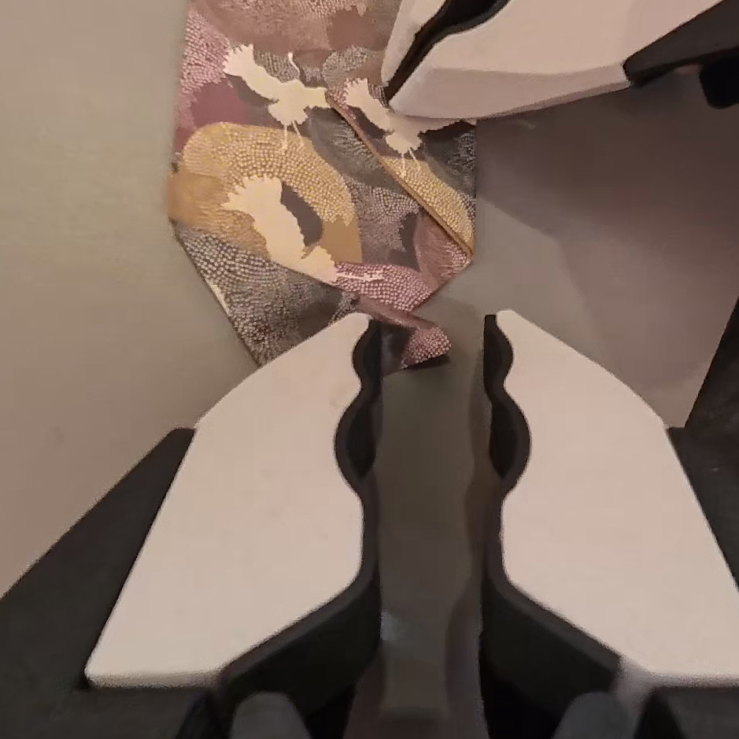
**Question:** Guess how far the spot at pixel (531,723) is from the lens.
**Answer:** It's about 141 mm away.

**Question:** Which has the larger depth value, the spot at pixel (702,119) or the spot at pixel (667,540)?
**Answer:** Probably the spot at pixel (702,119).

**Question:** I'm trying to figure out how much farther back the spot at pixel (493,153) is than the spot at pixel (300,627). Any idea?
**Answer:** 94 mm, approximately.

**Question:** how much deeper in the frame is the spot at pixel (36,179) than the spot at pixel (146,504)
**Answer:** The gap is 56 mm.

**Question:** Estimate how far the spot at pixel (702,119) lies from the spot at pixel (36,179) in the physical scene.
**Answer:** 173 mm or so.

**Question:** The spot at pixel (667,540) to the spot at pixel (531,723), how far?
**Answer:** About 91 mm, straight-line.

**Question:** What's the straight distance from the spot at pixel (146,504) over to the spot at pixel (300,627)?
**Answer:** Around 29 mm.

